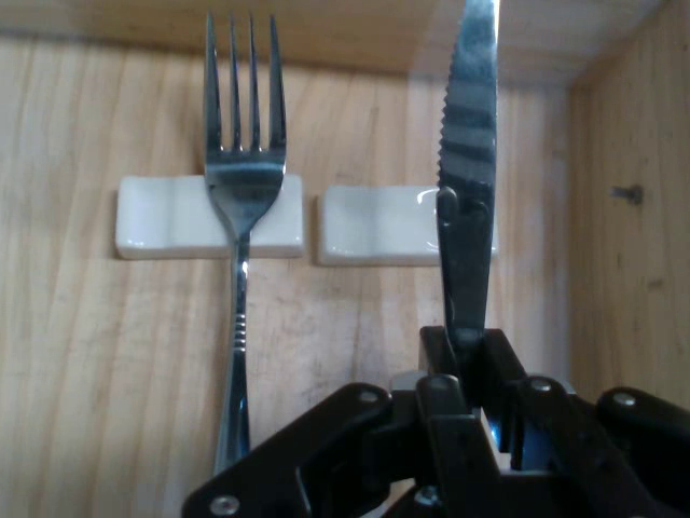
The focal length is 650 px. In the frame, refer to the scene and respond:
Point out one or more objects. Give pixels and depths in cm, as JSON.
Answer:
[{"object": "fork", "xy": [243, 193], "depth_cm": 26.4}]

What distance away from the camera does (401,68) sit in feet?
0.997

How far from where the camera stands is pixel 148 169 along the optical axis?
0.287 m

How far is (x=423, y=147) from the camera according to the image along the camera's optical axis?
0.987 ft

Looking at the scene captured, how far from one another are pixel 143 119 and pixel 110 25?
42mm

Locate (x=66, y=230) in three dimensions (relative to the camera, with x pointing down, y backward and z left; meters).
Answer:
(-0.012, -0.277, 0.118)

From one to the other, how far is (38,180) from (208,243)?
0.082 m

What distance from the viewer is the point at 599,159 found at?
28.7 centimetres

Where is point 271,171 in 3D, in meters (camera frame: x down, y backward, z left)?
(-0.036, -0.267, 0.031)

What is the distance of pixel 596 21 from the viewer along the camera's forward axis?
0.263 m

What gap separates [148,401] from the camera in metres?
0.262

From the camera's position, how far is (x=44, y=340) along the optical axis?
26.4 centimetres

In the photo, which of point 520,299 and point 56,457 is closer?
point 56,457

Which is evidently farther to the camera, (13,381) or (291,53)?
(291,53)

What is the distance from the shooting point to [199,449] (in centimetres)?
25.9

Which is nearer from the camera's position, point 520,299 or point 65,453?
point 65,453

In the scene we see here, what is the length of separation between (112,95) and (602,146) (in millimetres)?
217

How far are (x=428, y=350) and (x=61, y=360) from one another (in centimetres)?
16.3
